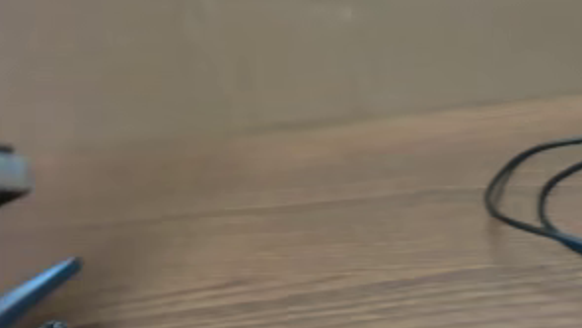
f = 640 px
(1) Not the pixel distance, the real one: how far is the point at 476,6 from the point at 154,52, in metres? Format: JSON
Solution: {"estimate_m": 0.337}
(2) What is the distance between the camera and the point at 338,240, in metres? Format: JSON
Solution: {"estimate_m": 0.474}
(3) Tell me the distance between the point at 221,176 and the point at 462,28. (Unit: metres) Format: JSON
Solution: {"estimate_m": 0.264}
